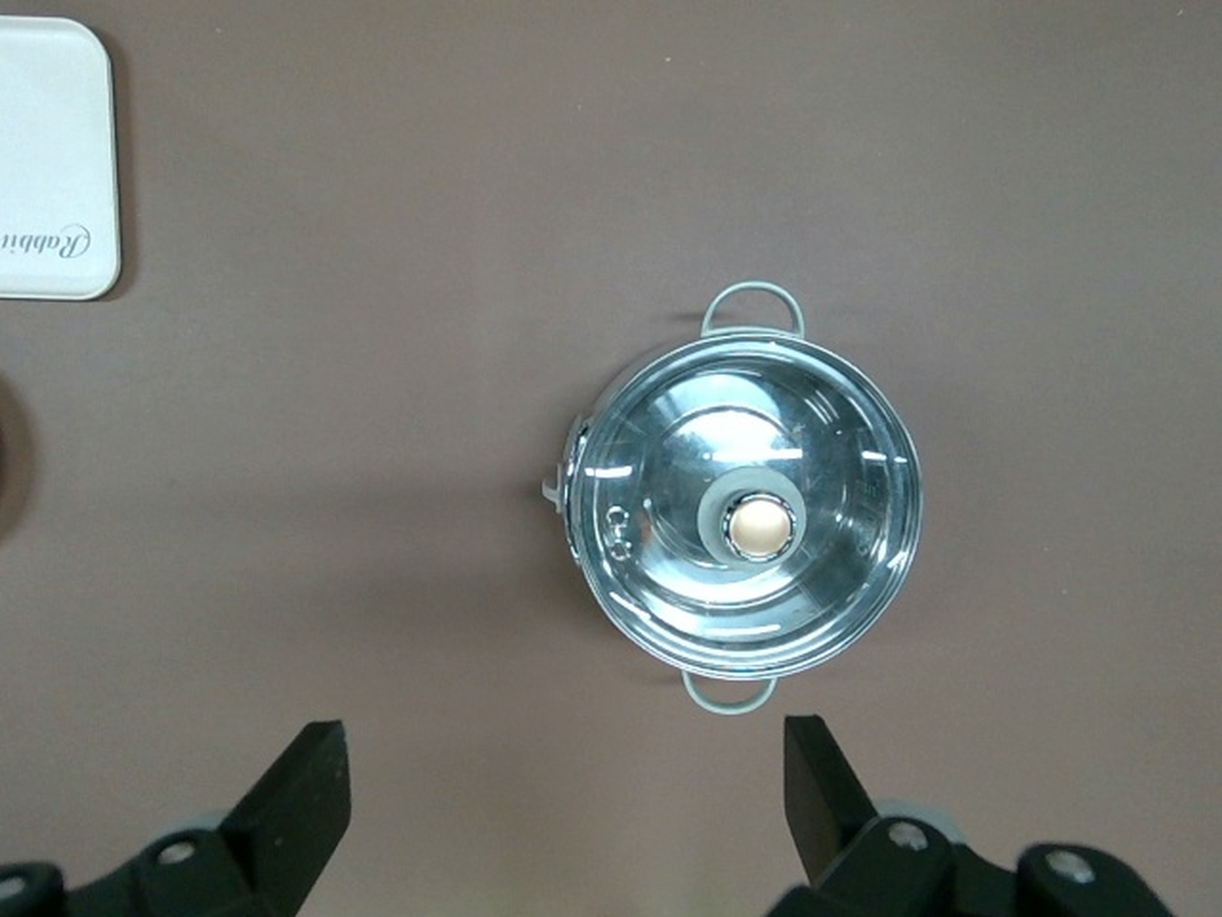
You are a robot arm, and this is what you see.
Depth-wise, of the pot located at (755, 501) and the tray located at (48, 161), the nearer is the pot.
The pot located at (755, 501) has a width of 23.9 cm.
